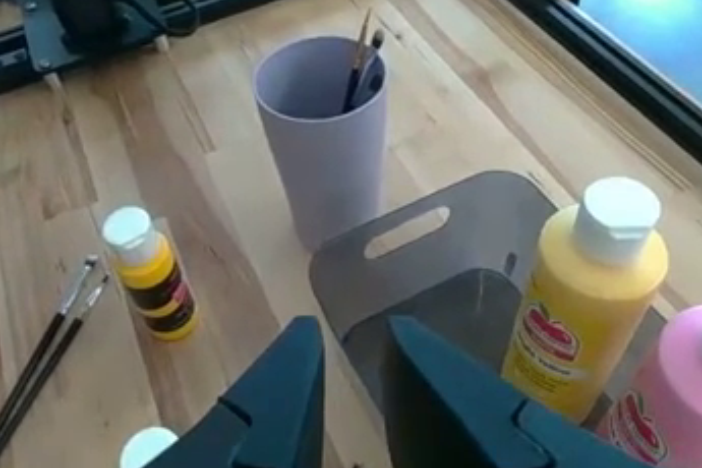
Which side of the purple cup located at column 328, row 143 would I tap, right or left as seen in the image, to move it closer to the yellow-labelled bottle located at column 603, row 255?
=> left
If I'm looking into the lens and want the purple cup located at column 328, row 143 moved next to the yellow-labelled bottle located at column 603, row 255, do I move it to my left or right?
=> left
